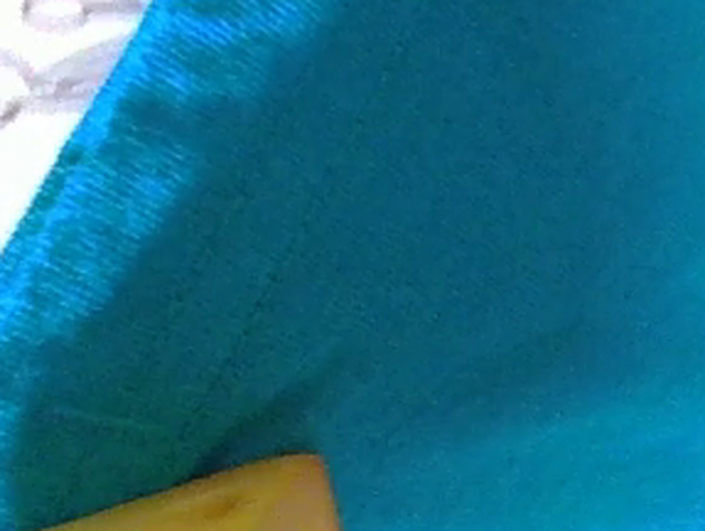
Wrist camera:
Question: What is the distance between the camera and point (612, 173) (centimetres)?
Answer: 9.9 cm

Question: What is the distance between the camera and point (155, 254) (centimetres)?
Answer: 8.4 cm

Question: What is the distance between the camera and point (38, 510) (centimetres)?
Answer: 8.8 cm

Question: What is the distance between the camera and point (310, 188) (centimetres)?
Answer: 8.8 cm

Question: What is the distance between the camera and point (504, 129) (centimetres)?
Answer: 9.3 cm

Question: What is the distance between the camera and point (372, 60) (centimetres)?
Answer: 8.5 cm

